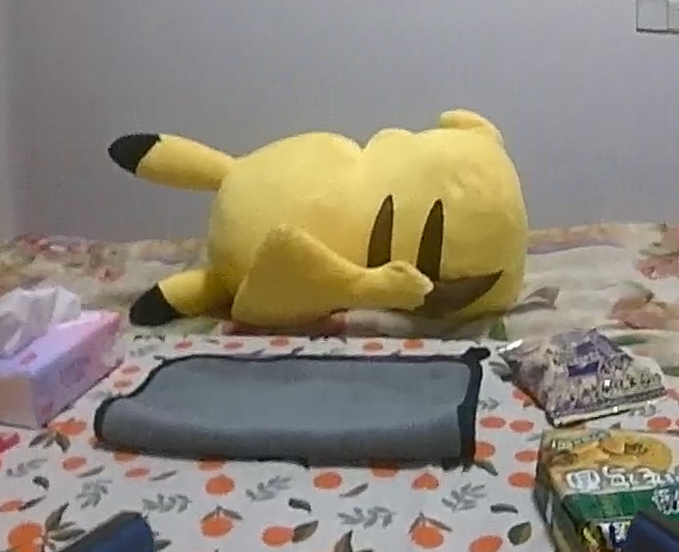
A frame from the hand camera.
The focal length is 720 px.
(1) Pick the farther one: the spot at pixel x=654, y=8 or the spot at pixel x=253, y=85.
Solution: the spot at pixel x=253, y=85
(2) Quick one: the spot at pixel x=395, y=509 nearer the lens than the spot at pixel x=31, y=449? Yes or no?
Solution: yes
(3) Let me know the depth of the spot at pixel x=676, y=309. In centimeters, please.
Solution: about 84cm
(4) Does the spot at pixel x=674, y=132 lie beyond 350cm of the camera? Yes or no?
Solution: no
